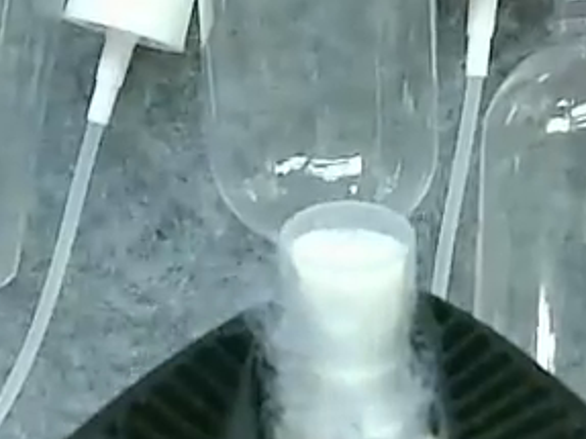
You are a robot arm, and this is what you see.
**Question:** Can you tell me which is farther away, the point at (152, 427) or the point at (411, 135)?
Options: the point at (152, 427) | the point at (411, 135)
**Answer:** the point at (411, 135)

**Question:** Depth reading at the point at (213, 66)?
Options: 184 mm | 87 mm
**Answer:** 184 mm

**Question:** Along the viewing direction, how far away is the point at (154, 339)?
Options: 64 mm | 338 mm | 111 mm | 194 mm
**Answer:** 194 mm

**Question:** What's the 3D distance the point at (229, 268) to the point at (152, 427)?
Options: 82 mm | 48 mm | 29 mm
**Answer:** 82 mm

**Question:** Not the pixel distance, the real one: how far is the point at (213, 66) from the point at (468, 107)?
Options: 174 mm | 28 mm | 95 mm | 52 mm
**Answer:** 52 mm

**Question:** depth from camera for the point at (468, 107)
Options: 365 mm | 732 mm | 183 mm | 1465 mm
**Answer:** 183 mm

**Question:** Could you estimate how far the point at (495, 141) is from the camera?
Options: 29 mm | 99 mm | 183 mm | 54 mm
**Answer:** 183 mm

